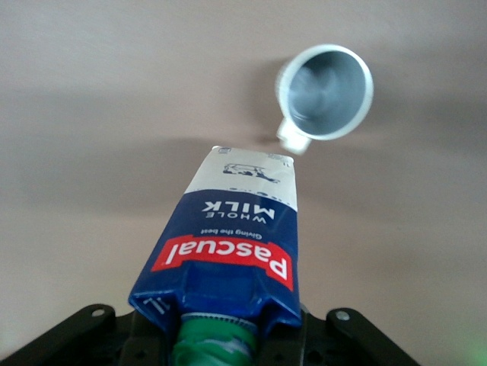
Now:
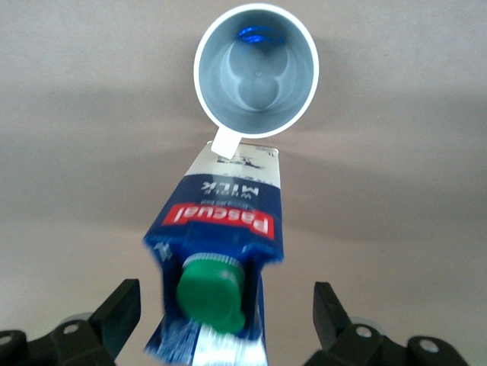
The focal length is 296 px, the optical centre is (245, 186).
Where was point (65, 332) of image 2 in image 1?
on the gripper
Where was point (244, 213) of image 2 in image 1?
moved
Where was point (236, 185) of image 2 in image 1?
moved
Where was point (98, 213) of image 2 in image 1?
[167, 203]
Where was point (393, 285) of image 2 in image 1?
[406, 256]
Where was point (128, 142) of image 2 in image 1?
[199, 143]
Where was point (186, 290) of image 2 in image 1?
moved
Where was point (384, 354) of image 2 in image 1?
on the gripper
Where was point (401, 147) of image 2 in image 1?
[415, 144]
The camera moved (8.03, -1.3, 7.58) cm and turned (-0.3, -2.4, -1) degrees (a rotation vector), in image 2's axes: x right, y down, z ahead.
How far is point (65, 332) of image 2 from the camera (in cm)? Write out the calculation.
Same point in image 1: it moves with the camera, so can't triangulate
Depth ~ 10.3 cm
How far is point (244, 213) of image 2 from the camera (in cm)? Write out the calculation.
Same point in image 1: it moved, so can't triangulate
Depth ~ 15.8 cm
